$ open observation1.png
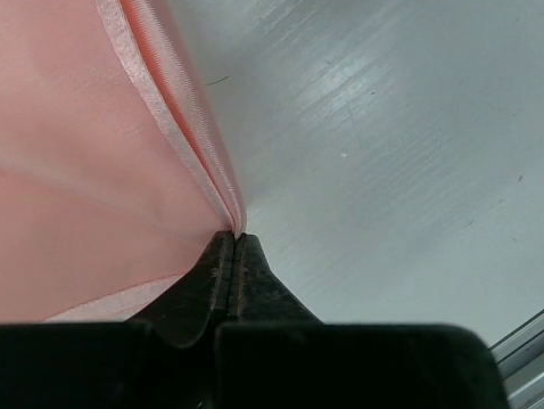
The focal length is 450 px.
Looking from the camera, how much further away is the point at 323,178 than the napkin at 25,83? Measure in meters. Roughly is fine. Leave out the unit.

0.04

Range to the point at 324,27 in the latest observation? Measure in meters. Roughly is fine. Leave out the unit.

0.16

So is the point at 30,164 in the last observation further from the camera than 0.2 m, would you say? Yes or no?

No

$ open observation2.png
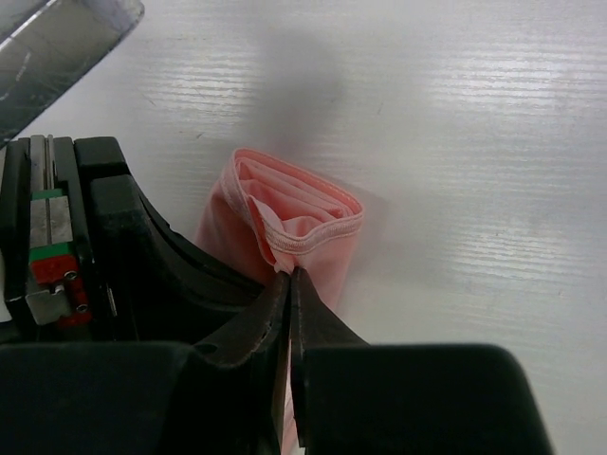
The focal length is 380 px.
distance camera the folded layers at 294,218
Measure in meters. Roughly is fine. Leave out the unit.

0.16

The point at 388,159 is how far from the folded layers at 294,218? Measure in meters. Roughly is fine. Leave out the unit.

0.05

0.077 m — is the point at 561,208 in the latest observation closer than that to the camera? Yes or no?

No

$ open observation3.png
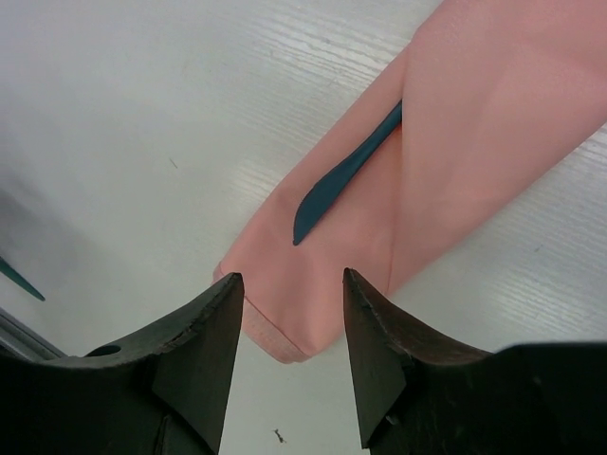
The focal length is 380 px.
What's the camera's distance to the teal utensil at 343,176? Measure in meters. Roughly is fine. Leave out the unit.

0.19

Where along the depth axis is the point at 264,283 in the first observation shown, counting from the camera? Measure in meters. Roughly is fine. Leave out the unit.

0.10

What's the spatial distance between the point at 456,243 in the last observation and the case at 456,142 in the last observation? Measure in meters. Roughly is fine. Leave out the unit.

0.05

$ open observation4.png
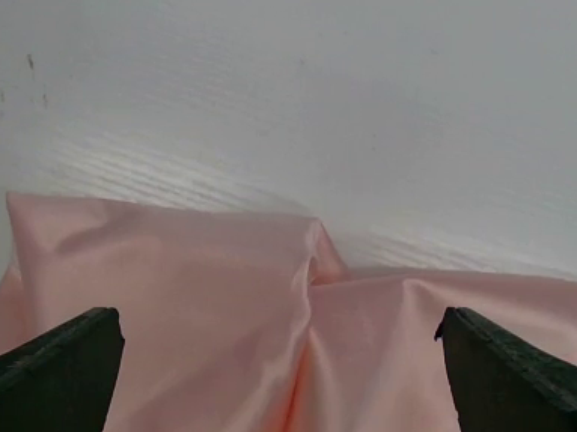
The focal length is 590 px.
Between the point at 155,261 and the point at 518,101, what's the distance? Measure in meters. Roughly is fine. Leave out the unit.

0.22

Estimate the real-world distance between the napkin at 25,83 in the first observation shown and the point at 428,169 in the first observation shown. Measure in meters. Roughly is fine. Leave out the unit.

0.16

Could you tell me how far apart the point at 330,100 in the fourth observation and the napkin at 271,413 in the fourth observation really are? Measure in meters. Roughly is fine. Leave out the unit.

0.17

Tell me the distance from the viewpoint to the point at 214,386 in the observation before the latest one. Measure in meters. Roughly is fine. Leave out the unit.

0.10

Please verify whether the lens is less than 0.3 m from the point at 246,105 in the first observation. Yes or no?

Yes

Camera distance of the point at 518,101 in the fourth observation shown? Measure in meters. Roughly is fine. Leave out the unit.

0.34

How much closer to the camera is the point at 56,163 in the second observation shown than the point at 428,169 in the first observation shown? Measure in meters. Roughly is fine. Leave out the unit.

0.09

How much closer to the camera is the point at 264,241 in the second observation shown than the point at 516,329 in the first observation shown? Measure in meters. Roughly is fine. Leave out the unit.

0.08

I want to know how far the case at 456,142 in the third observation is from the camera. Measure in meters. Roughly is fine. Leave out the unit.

0.16

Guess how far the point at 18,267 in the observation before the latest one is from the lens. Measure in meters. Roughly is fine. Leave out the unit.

0.37

